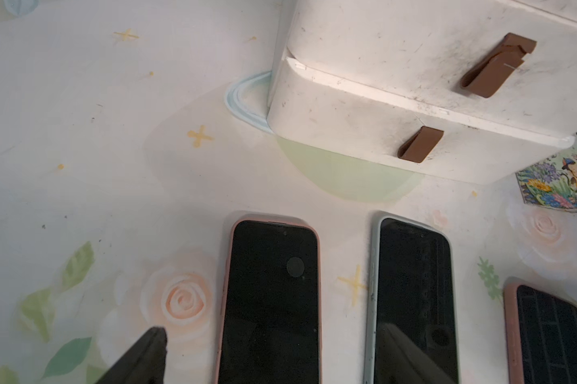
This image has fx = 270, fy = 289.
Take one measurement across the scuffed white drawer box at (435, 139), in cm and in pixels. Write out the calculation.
Real span: about 25.0 cm
Opposite edges: (274, 94), (528, 165)
Apparent span = sqrt((528 - 274)^2 + (165 - 94)^2) = 264 px
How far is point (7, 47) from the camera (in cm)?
24.7
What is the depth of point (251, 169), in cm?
24.8
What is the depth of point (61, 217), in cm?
20.1
